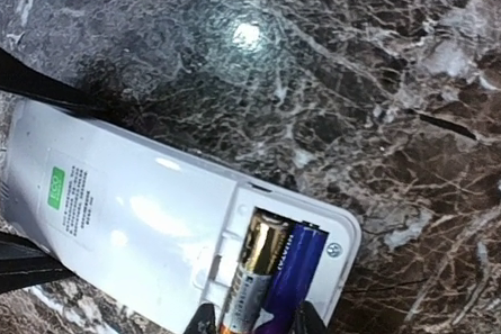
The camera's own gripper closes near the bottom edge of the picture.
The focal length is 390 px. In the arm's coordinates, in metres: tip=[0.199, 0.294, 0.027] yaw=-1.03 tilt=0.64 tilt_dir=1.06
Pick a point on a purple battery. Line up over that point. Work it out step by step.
Purple battery: pixel (288, 290)
Spot straight below the gripper: (261, 312)
Gap right in the picture: about 0.008 m
Gap up in the picture: about 0.007 m
Picture right, in the arm's axes = (cos(yaw), sin(yaw)) = (cos(-1.03), sin(-1.03)) = (0.515, -0.857)
Picture up, in the arm's axes = (-sin(yaw), cos(yaw)) = (0.857, 0.515)
Move = gap right * picture right + gap up * picture up = 0.008 * (0.515, -0.857) + 0.007 * (0.857, 0.515) = (0.010, -0.003) m
New position = tip + move = (0.199, 0.294) + (0.010, -0.003) = (0.209, 0.291) m
Length of the move = sqrt(0.010^2 + (-0.003)^2) = 0.010 m
Lined up already (within 0.02 m)? 0.010 < 0.02, so yes
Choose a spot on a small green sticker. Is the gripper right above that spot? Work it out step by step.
Small green sticker: pixel (57, 175)
Spot straight below the gripper: (261, 312)
Gap right in the picture: about -0.077 m
Gap up in the picture: about 0.036 m
Picture right, in the arm's axes = (cos(yaw), sin(yaw)) = (cos(-1.03), sin(-1.03)) = (0.515, -0.857)
Picture up, in the arm's axes = (-sin(yaw), cos(yaw)) = (0.857, 0.515)
Move = gap right * picture right + gap up * picture up = -0.077 * (0.515, -0.857) + 0.036 * (0.857, 0.515) = (-0.009, 0.085) m
New position = tip + move = (0.199, 0.294) + (-0.009, 0.085) = (0.190, 0.379) m
Length of the move = sqrt((-0.009)^2 + 0.085^2) = 0.085 m
Lined up (within 0.02 m)? 0.085 >= 0.02, so no
